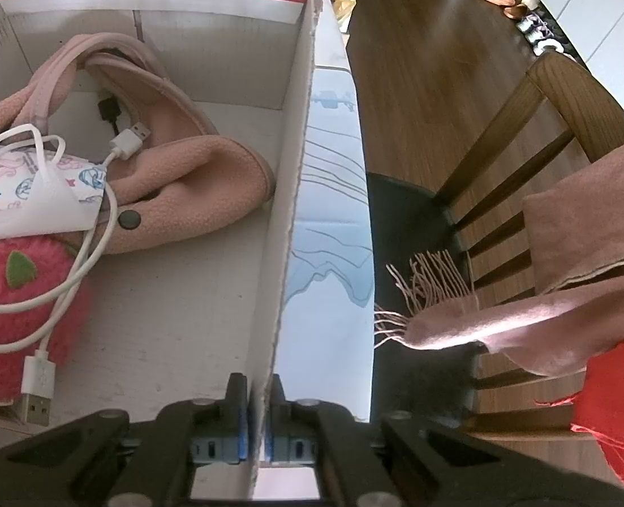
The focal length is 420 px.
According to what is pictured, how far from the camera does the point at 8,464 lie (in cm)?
5.1

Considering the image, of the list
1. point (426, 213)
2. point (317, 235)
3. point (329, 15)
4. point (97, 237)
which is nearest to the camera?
point (97, 237)

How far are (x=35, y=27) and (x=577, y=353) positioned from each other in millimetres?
548

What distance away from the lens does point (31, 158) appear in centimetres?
17.1

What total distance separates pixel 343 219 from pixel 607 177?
0.322m

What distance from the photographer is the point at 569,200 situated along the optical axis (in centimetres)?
41.4

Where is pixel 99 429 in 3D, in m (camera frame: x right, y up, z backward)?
(-0.041, -0.034, -0.069)

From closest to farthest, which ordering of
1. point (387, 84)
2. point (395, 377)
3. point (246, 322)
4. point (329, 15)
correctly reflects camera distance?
point (246, 322), point (329, 15), point (395, 377), point (387, 84)

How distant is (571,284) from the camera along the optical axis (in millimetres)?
401

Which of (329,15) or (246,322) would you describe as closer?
(246,322)

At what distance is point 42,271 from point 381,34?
5.479 ft

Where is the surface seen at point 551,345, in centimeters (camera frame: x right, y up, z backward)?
(26.8, -9.5, -40.5)

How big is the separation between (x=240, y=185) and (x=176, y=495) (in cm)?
18.5

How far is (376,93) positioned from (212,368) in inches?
51.87

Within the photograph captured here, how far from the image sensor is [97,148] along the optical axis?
254 millimetres

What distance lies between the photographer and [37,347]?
0.140 meters

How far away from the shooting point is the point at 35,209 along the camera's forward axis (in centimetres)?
15.1

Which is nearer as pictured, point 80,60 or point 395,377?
point 80,60

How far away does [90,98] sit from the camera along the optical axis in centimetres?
26.9

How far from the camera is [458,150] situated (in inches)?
51.84

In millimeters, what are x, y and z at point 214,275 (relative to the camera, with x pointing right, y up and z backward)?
(-54, -12, -230)

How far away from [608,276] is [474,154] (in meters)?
0.298

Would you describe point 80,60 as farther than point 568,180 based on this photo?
No
